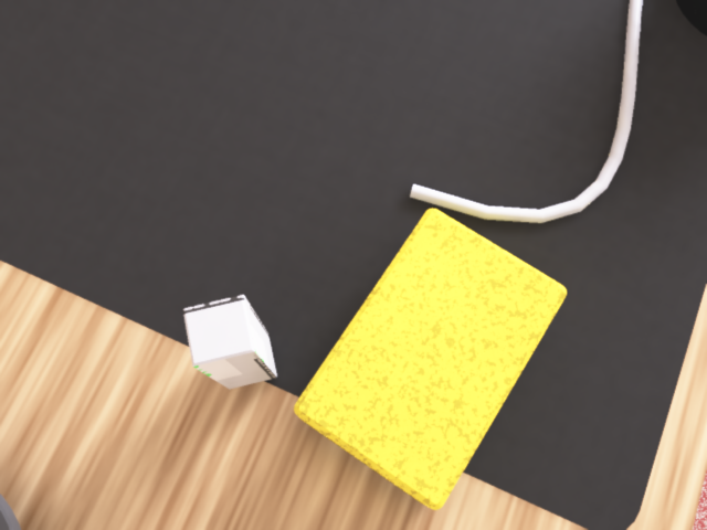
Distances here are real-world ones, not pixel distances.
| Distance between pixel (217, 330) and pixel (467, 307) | 8.9 cm |
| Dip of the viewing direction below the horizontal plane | 73 degrees |
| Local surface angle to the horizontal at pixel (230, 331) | 0 degrees |
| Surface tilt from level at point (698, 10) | 90 degrees |
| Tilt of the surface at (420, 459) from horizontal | 0 degrees |
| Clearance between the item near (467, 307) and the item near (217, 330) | 1.7 cm |
